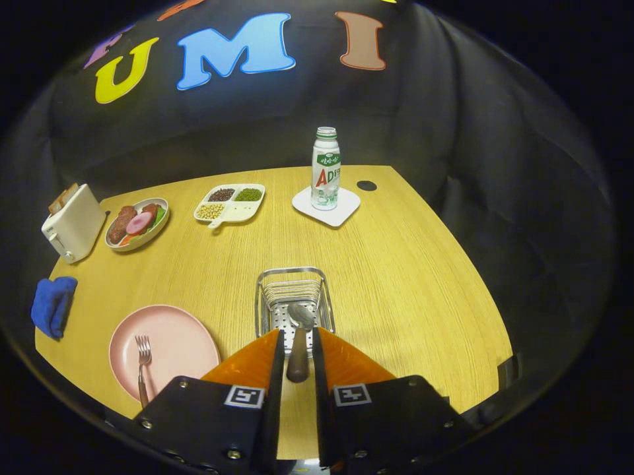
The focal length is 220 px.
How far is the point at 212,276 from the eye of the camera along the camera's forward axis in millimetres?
343

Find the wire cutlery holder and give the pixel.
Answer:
(296, 296)

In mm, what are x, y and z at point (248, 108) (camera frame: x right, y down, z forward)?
(-185, -430, 495)

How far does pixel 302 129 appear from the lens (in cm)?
57.0

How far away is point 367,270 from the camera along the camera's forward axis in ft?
1.164

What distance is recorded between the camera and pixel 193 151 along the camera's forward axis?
561 millimetres

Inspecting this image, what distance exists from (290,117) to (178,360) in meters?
0.694

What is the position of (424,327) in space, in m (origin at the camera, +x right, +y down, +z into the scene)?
(0.164, 0.151, 0.270)

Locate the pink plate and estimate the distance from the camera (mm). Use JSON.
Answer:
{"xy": [166, 349], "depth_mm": 219}

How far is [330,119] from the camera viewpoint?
1.810 ft

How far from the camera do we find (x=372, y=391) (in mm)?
62

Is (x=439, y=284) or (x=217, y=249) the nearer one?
(x=439, y=284)

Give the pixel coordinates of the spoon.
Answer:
(299, 333)

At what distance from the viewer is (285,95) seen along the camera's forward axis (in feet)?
1.584

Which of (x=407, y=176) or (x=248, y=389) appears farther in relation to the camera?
(x=407, y=176)

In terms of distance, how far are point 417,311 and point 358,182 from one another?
434mm

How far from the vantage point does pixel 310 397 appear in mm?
196

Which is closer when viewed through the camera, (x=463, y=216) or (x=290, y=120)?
(x=290, y=120)

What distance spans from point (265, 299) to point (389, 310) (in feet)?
0.604

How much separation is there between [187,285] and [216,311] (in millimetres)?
86
